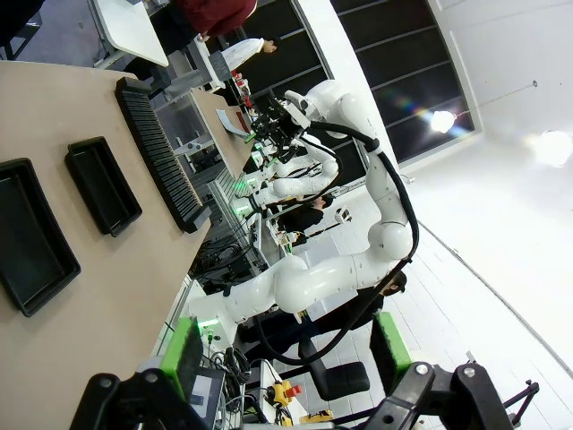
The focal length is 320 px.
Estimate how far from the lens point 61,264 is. 0.39 m
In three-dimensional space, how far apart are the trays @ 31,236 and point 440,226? 3.79 m
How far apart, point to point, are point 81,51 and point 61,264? 2.65 m
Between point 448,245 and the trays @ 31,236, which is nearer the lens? the trays @ 31,236
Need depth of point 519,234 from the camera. 2.67 m
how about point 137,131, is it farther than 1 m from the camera no
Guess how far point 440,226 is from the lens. 3.48 m
